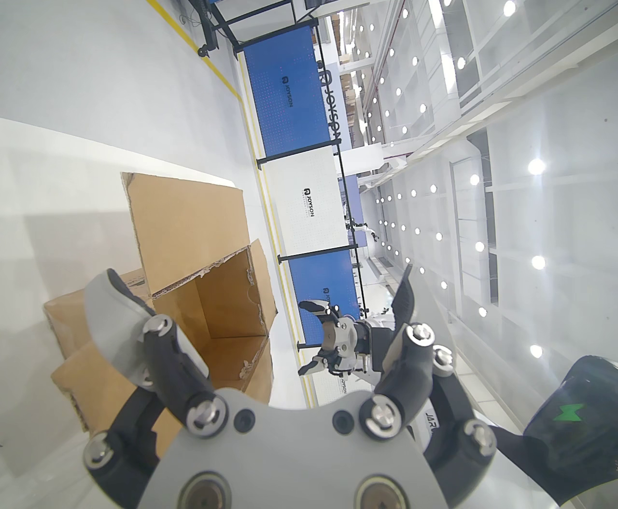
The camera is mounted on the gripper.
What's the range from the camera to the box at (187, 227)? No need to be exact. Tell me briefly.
Roughly 0.3 m from the viewpoint.
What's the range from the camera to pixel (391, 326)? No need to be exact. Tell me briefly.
Roughly 0.5 m from the viewpoint.
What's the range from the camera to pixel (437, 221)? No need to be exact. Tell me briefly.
Roughly 6.1 m from the viewpoint.
